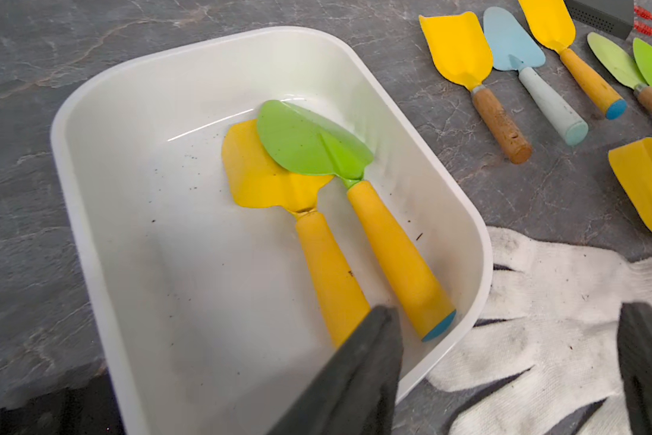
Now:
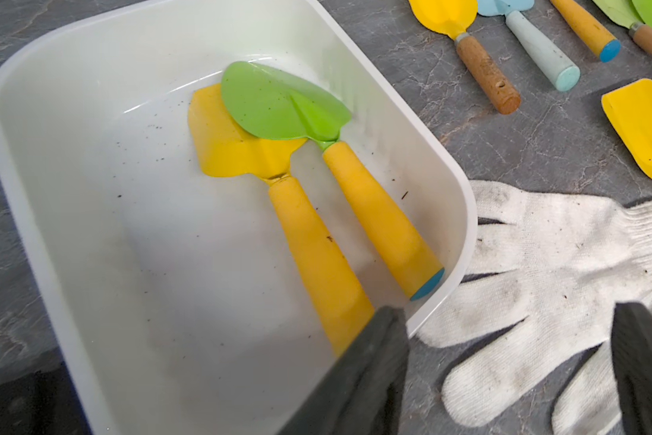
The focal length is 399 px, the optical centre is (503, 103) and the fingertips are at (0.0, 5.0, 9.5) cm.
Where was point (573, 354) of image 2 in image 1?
[578, 407]
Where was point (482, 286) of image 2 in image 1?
[490, 332]
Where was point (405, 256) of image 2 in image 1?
[420, 297]
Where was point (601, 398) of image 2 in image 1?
out of view
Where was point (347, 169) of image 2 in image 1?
[369, 208]
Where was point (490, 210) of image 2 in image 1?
[500, 257]
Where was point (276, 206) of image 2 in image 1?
[301, 238]
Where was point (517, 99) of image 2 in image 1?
[528, 150]
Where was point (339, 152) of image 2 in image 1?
[362, 191]
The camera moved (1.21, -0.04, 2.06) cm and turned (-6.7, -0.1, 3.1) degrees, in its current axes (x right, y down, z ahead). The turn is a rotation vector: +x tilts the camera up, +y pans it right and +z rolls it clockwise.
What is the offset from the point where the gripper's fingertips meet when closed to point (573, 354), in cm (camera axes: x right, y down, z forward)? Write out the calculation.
In image 1: (578, 407)
Lens distortion: small, but non-square pixels can throw off triangulation
Estimated depth ≈ 24.0 cm
Right of the camera ≈ 4.2 cm
Down from the camera ≈ 14.2 cm
Offset = (right, down, depth) − fingertips = (4.2, 14.2, 24.0) − (0.0, 5.0, 9.5) = (4.2, 9.2, 14.5) cm
Between the fingers? no
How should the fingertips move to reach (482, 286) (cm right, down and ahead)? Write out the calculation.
In image 1: (490, 332)
Lens distortion: small
Without the rotation = (490, 332) rotated by (6.7, 0.1, -3.1) degrees = (502, 274)
Parallax in x = 502 − 482 = 20 px
Pixels from centre = 502 − 503 = -1 px
Depth = (focal length × move right − pixels from centre × move ahead) / parallax = (399 × 1.21 − (-1) × 2.06) / 20 = (482.79 − (-2.06)) / 20 = 484.85 / 20 = 24.2 cm
Right of the camera ≈ -1.3 cm
Down from the camera ≈ 10.4 cm
Offset = (right, down, depth) − fingertips = (-1.3, 10.4, 24.2) − (0.0, 5.0, 9.5) = (-1.3, 5.4, 14.7) cm
Between the fingers? no
